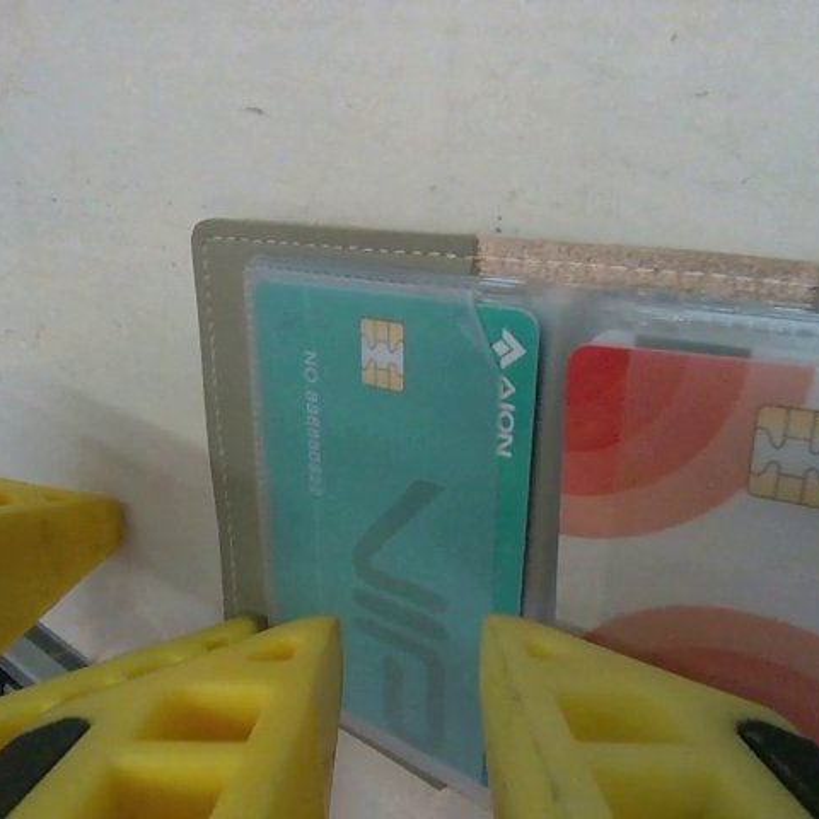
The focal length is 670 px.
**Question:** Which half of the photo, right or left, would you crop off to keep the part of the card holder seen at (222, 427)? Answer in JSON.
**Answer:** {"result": "right"}

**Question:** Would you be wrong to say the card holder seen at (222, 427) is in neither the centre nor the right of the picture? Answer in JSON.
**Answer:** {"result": "no"}

